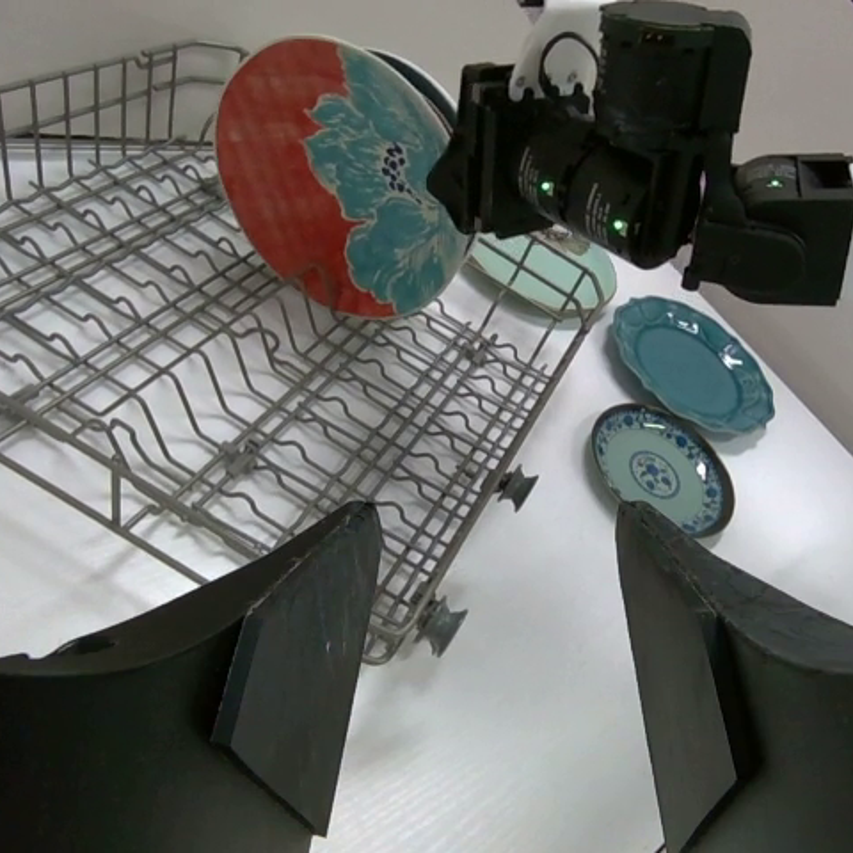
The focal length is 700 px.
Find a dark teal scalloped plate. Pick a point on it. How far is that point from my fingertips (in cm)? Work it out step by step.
Where the fingertips would meet: at (494, 512), depth ≈ 14.9 cm
Dark teal scalloped plate: at (692, 361), depth ≈ 79.1 cm
Ahead = object depth − fingertip depth = 79.1 − 14.9 = 64.2 cm
Right of the fingertips ≈ 19.9 cm
Down from the fingertips ≈ -10.1 cm
Total distance = √(ahead² + right² + down²) = √(64.2² + 19.9² + (-10.1)²) = 68.0 cm
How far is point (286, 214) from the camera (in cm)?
56.3
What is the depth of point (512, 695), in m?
0.455
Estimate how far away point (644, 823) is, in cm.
43.8
